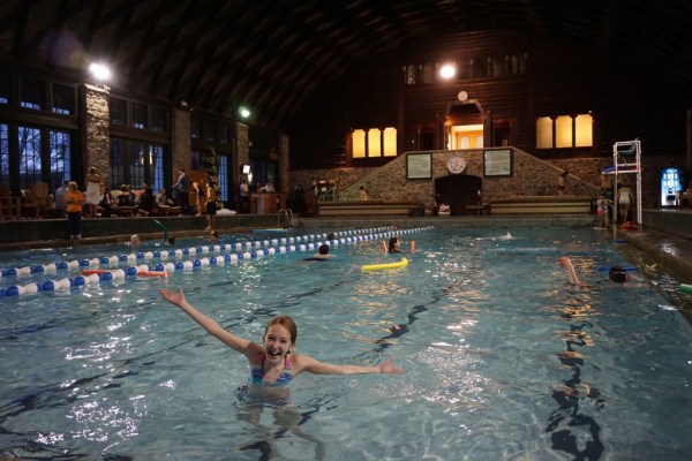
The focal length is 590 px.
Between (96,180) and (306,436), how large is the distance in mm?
14181

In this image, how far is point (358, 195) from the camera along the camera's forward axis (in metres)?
27.8

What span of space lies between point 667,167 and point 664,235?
1778cm

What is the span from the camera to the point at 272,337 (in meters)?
3.03

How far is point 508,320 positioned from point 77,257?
8680 mm

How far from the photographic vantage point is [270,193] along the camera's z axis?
26.9m

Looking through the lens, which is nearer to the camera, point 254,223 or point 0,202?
point 0,202

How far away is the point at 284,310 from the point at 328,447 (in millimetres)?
3333

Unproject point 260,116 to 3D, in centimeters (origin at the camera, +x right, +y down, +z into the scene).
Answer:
(-435, -575, 3008)

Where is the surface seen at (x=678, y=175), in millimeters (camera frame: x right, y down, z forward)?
(14543, -2394, 25984)

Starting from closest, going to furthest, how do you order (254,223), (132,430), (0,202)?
(132,430)
(0,202)
(254,223)

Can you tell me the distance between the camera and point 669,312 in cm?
510

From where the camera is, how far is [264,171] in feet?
104

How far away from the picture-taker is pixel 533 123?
28.3 metres

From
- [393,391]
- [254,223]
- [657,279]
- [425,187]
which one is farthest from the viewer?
[425,187]

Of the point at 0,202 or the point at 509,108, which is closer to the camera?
the point at 0,202

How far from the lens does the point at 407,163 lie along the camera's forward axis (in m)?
27.7

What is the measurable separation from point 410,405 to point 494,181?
80.4 feet

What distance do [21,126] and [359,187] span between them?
580 inches

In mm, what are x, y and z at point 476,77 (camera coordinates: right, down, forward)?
(6447, -7527, 29281)

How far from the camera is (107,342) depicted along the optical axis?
4535 mm

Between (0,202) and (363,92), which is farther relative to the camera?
(363,92)

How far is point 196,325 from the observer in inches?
203
